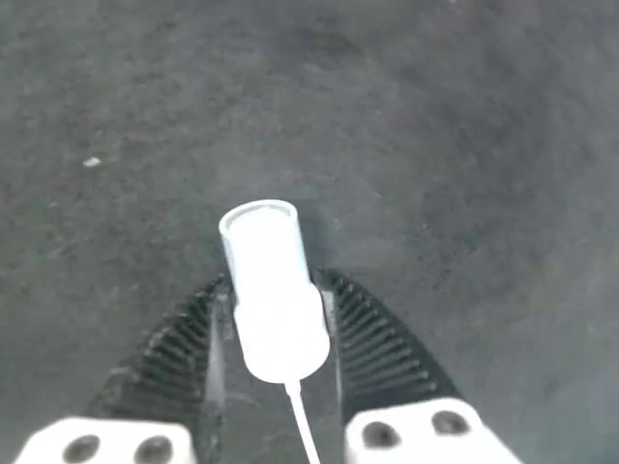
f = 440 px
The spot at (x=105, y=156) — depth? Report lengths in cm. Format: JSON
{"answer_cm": 9.8}
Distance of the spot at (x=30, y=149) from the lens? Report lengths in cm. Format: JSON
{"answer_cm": 9.5}
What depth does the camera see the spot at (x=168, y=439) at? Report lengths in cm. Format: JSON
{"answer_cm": 7.4}
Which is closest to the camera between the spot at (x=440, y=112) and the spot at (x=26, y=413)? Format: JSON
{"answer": "spot at (x=440, y=112)"}
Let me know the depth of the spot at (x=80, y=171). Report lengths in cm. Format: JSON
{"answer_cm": 9.9}
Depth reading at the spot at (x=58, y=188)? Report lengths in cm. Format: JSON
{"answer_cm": 10.0}
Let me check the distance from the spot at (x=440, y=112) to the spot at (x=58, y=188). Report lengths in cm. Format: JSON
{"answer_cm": 9.2}
